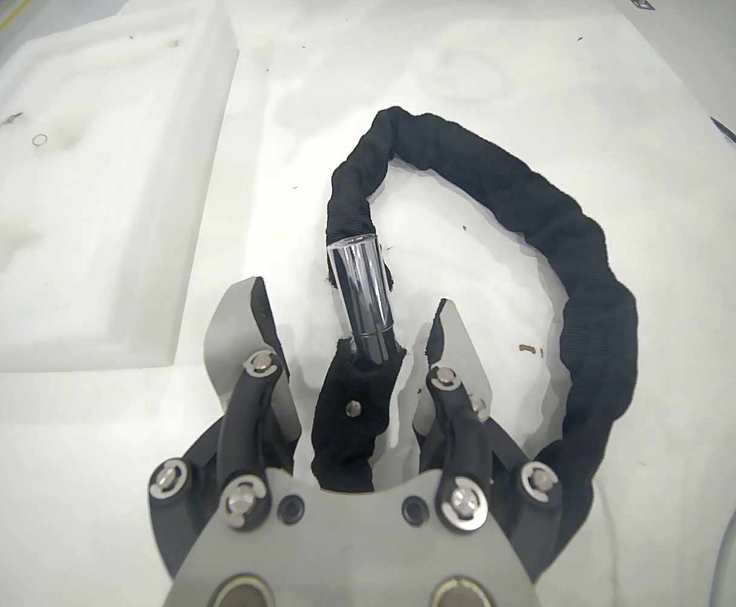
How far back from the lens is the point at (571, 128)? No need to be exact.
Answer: I'd say 0.21 m.
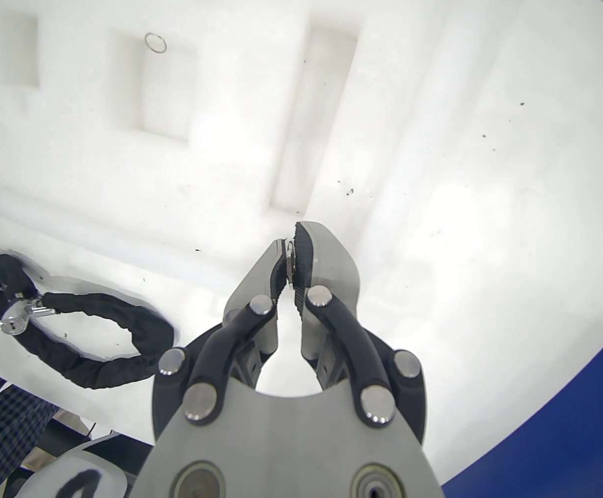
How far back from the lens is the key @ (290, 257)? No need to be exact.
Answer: I'd say 0.12 m.
